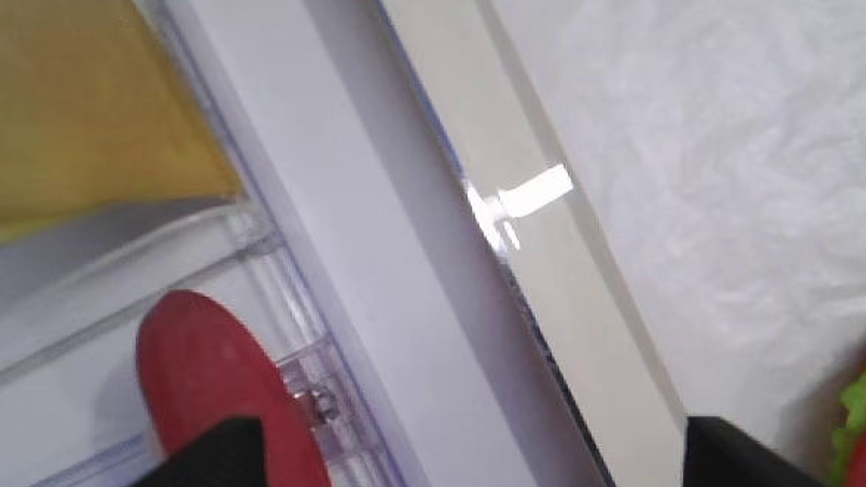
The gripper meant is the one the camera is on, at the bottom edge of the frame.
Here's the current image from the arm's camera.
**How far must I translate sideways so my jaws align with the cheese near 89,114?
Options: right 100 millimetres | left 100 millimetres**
left 100 millimetres

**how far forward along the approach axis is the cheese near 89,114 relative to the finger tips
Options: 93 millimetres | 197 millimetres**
93 millimetres

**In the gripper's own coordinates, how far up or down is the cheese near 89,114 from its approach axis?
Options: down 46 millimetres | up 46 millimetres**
up 46 millimetres

